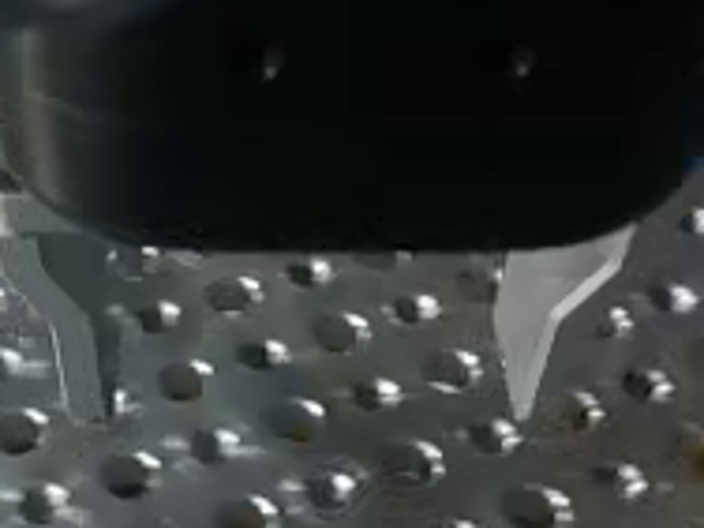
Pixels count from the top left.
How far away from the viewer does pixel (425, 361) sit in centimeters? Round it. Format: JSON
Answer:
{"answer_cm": 19}
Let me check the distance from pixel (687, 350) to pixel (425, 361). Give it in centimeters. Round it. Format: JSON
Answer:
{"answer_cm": 4}
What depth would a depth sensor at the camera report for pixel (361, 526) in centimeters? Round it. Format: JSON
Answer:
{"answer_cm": 17}
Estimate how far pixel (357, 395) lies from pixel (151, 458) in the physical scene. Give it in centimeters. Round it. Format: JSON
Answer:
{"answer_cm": 4}
